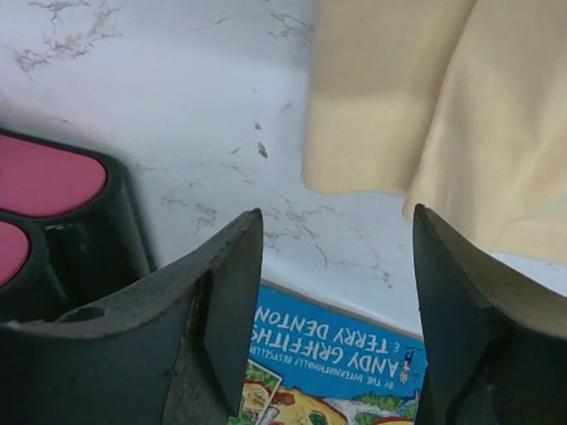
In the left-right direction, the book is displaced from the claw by 0.4 centimeters to the left.
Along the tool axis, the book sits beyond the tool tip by 0.6 centimeters.
